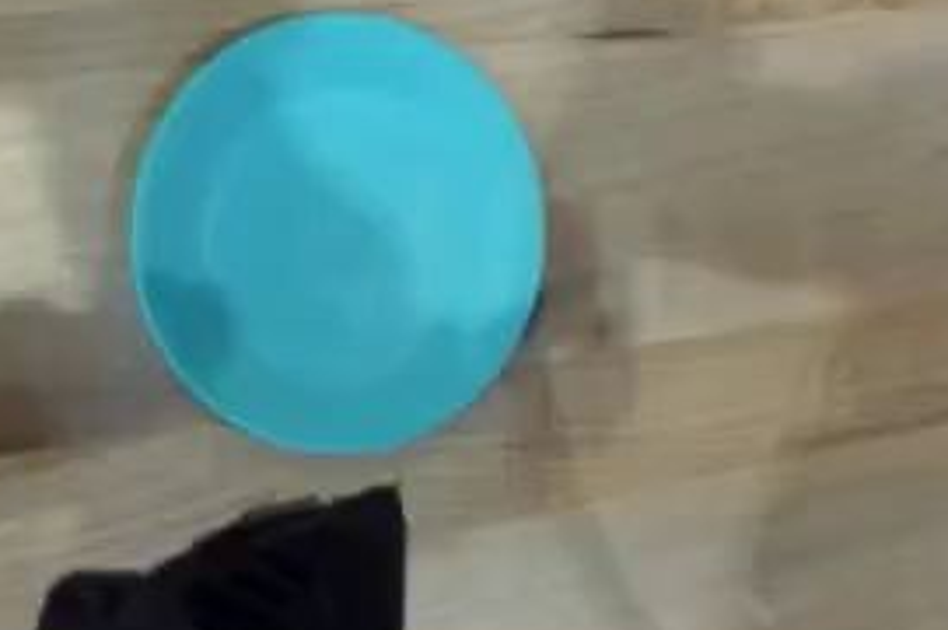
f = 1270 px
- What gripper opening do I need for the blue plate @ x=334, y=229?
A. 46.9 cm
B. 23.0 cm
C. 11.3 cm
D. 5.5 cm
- C
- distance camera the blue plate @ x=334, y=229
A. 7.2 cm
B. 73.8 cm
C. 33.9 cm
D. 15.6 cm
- C
